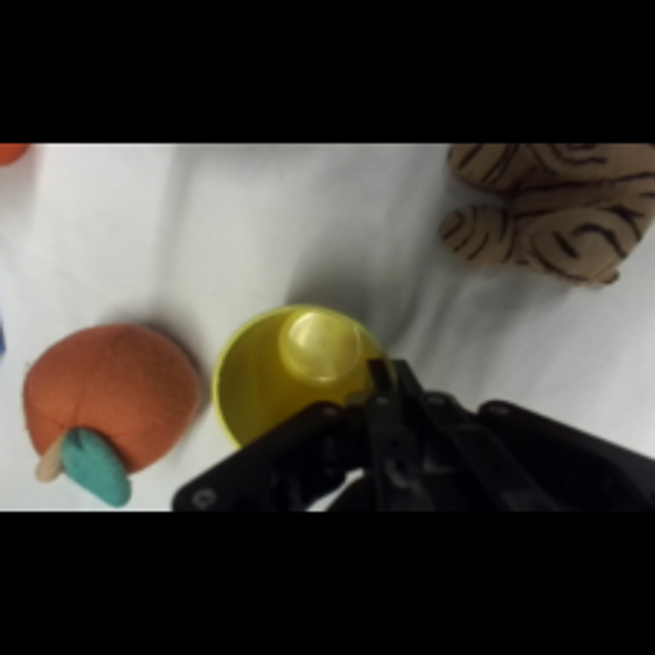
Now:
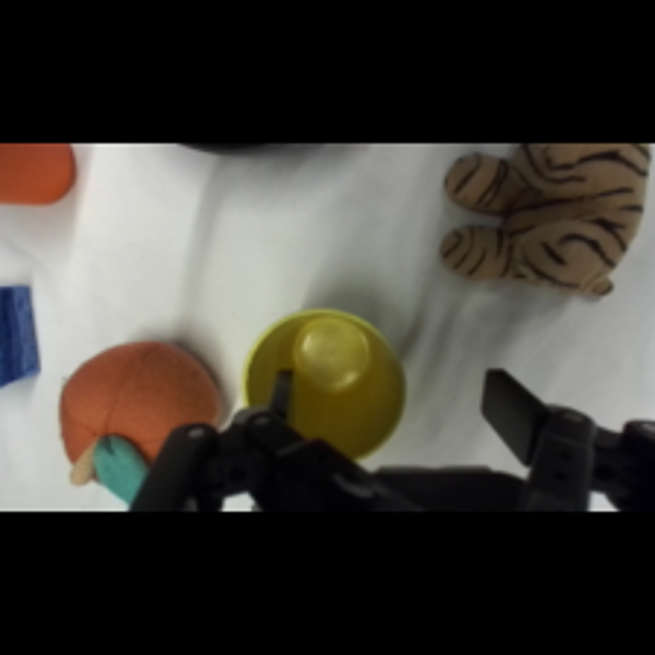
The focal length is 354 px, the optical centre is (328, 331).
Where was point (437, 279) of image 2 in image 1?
[433, 263]
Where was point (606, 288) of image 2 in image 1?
[612, 276]
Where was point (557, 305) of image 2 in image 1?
[558, 294]
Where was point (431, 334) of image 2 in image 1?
[424, 322]
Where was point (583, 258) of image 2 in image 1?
[597, 251]
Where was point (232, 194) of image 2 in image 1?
[210, 161]
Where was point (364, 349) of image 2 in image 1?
[355, 340]
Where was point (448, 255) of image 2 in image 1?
[448, 237]
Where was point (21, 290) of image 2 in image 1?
out of view
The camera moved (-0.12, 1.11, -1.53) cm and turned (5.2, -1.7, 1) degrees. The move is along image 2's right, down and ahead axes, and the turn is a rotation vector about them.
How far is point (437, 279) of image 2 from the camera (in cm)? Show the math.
Same point in image 1: (433, 263)
Lens distortion: small
Corrected for the turn = (433, 263) rotated by (-5.2, 1.7, -1) degrees = (442, 293)
Parallax in y = 293 - 279 = 14 px
Pixels from centre = 293 - 331 = -38 px
Depth = (focal length * move down - pixels from centre * move ahead) / parallax = (354 * 1.11 - (-38) * (-1.53)) / 14 = (392.94 - 58.14) / 14 = 334.8 / 14 = 23.9 cm
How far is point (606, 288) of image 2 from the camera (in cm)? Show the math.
Same point in image 1: (612, 276)
Lens distortion: small
Corrected for the turn = (612, 276) rotated by (-5.2, 1.7, -1) degrees = (626, 303)
Parallax in x = 626 - 606 = 20 px
Pixels from centre = 626 - 328 = 298 px
Depth = (focal length * move right - pixels from centre * move ahead) / parallax = (354 * (-0.12) - 298 * (-1.53)) / 20 = (-42.48 - (-455.94)) / 20 = 413.46 / 20 = 20.7 cm
